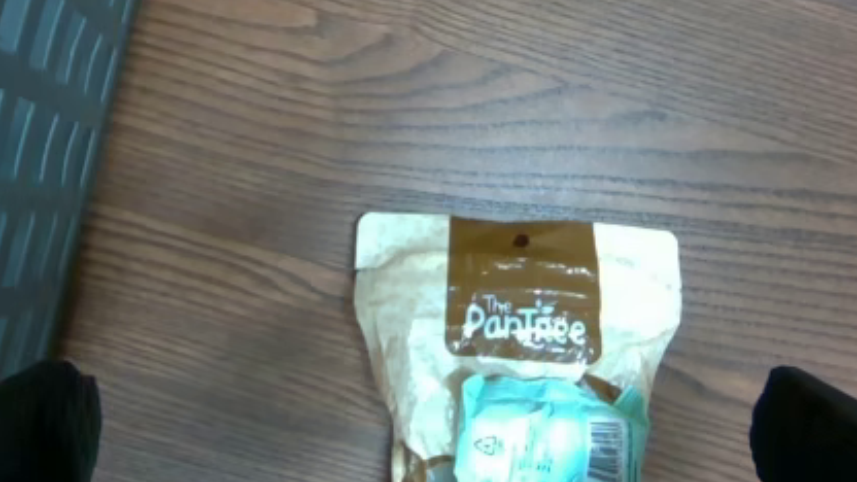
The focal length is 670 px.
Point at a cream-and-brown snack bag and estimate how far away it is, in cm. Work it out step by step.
Pixel: (522, 307)
Opposite edges: (373, 372), (651, 381)
Size in pixels = sqrt((651 - 373)^2 + (381 - 372)^2) = 278 px
True size: about 12.6 cm
Distance = focal length * true size / size in pixels = 670 * 12.6 / 278 = 30.4 cm
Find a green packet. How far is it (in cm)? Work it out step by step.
Pixel: (549, 450)
Opposite edges: (458, 453), (640, 462)
Size in pixels = sqrt((640 - 458)^2 + (462 - 453)^2) = 182 px
True size: about 7.3 cm
Distance = focal length * true size / size in pixels = 670 * 7.3 / 182 = 26.9 cm
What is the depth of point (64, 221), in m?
0.266
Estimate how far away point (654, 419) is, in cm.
33.1
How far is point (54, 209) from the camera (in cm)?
25.3
